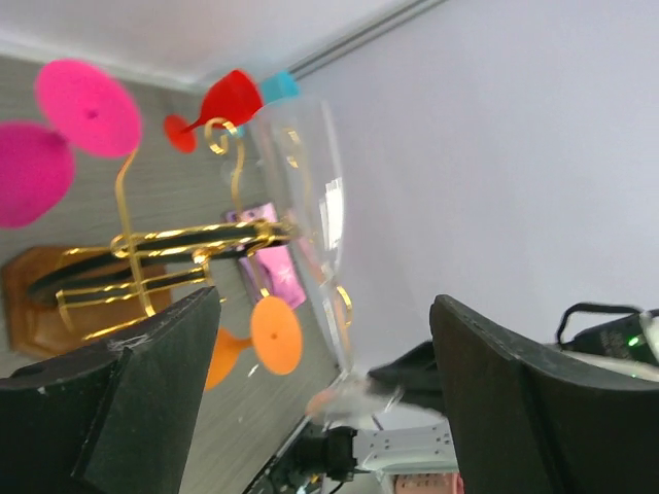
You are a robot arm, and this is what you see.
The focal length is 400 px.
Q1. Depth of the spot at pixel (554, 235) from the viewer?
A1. Looking through the camera, the spot at pixel (554, 235) is about 81.4 cm away.

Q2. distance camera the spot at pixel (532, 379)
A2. Along the camera's viewing axis, the spot at pixel (532, 379) is 7.5 cm out.

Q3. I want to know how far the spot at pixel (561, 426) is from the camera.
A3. The z-distance from the camera to the spot at pixel (561, 426) is 6.6 cm.

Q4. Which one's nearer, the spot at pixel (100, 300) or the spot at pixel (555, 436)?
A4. Of the spot at pixel (100, 300) and the spot at pixel (555, 436), the lower depth value goes to the spot at pixel (555, 436).

